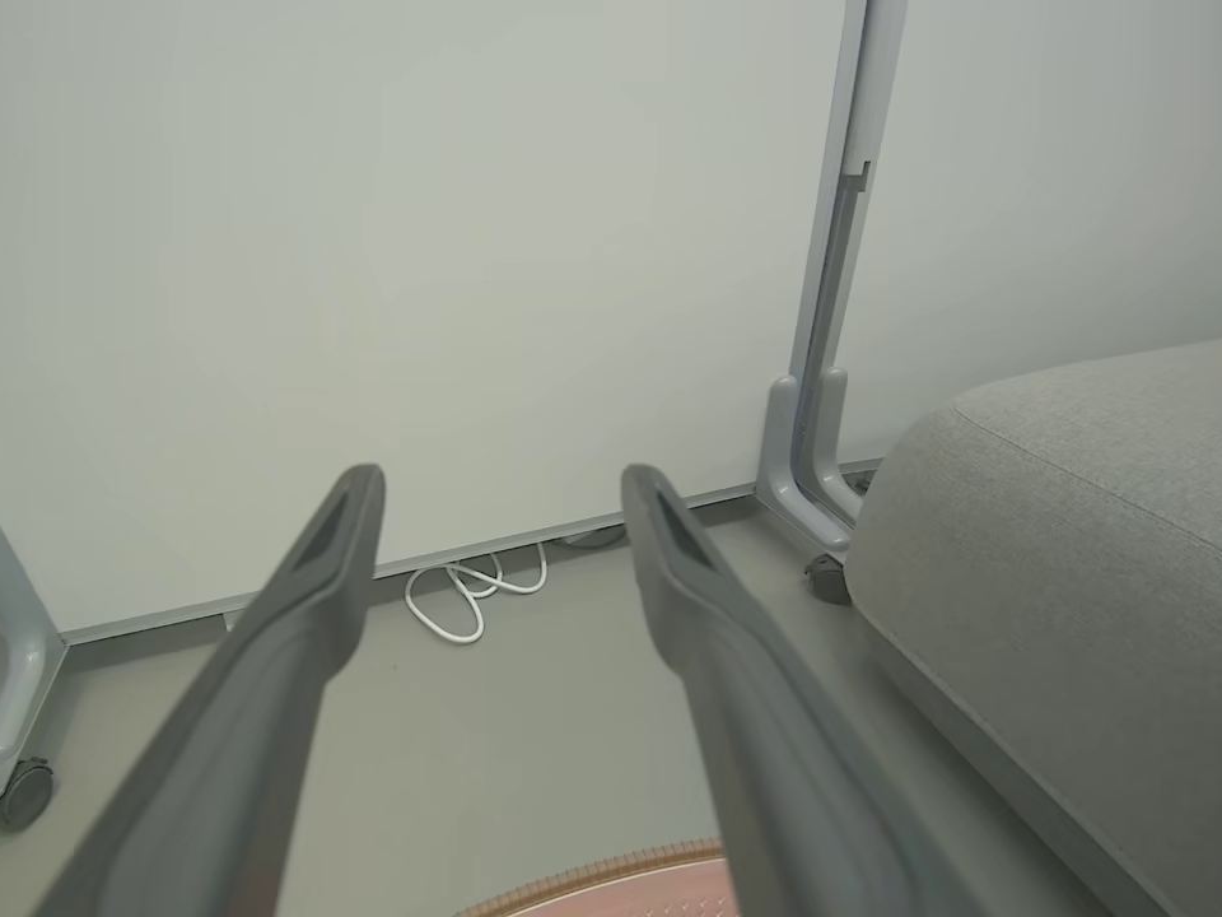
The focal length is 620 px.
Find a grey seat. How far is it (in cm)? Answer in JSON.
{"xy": [1096, 552], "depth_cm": 40.1}
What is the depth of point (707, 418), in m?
0.82
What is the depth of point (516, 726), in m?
0.66
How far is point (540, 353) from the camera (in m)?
0.71
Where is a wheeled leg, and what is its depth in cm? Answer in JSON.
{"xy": [9, 785], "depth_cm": 56.6}
